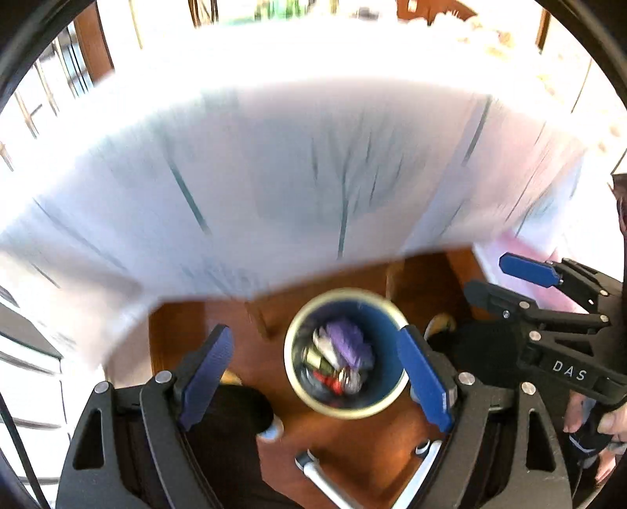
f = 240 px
- Find the real distance, not the image one, between the purple wrapper at (347, 338) and the round trash bin at (375, 315). Answer in a sentence.
- As the crow flies, the purple wrapper at (347, 338) to the round trash bin at (375, 315) is 9.8 centimeters.
- Judging by the image, how wide do you think the purple wrapper at (347, 338) is? Tell me briefly.
- The purple wrapper at (347, 338) is roughly 6.9 centimeters across.
- distance from camera to the round trash bin? Tell me briefly.
- The round trash bin sits 48.7 centimeters from the camera.
